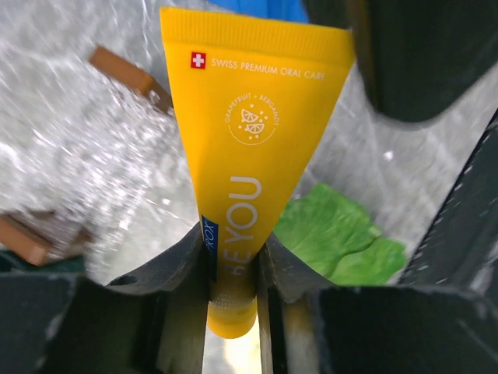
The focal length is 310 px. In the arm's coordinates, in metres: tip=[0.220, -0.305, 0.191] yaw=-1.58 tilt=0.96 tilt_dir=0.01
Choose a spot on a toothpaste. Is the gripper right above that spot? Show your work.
Toothpaste: pixel (249, 156)
Where the gripper would land: (235, 225)
Error right in the image ≈ 0.009 m
Error up in the image ≈ 0.021 m
Image right, in the arm's axes = (cos(yaw), sin(yaw)) = (cos(-1.58), sin(-1.58)) = (-0.009, -1.000)
Image up, in the arm's axes = (-sin(yaw), cos(yaw)) = (1.000, -0.009)
Move = error right × image right + error up × image up = 0.009 × (-0.009, -1.000) + 0.021 × (1.000, -0.009) = (0.021, -0.009) m
Goal = tip + move = (0.220, -0.305) + (0.021, -0.009) = (0.241, -0.314) m
Length of the move = √(0.021² + (-0.009)²) = 0.023 m
Lined up (within 0.02 m)? 0.023 ≥ 0.02, so no
